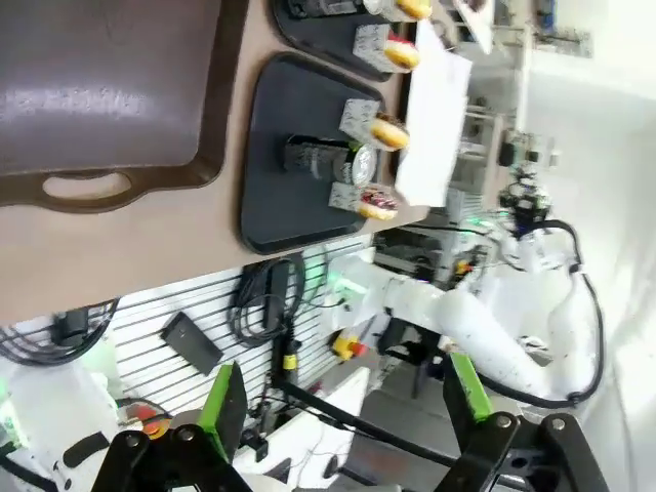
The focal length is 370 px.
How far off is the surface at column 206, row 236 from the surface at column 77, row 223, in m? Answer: 0.158
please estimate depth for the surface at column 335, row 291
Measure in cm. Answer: 106.5
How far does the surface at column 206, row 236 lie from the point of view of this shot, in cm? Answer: 40.5
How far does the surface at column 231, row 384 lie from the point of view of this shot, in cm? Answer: 11.7
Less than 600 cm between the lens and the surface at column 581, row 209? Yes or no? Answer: Yes
